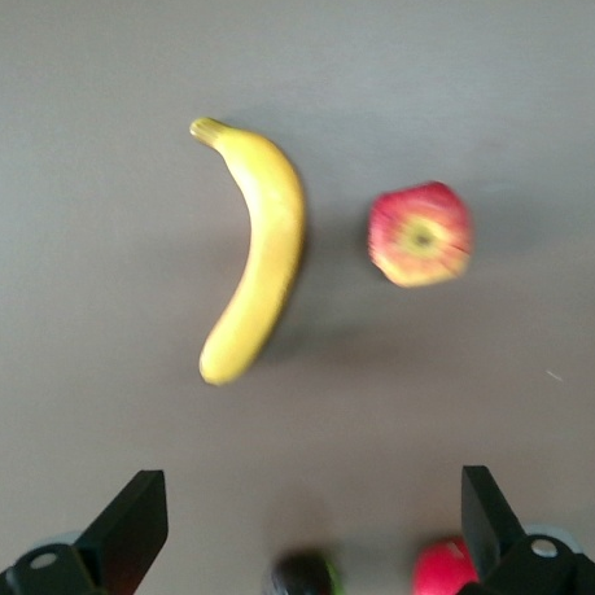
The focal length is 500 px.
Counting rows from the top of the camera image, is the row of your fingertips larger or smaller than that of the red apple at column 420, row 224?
larger
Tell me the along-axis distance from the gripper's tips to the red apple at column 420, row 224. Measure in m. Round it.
roughly 0.15 metres
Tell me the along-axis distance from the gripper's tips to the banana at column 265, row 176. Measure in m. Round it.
roughly 0.18 metres
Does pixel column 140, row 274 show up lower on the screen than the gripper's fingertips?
no
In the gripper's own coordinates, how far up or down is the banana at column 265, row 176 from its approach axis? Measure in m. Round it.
0.12 metres up
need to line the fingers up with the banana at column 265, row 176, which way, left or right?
left
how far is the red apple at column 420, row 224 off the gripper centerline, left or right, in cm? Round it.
5 centimetres to the right
